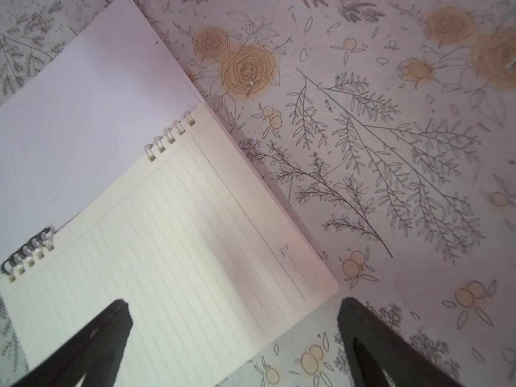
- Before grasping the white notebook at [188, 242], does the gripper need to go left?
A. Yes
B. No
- A. Yes
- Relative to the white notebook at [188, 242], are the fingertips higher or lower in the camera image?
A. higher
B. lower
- B. lower
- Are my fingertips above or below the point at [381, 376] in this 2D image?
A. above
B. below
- A. above
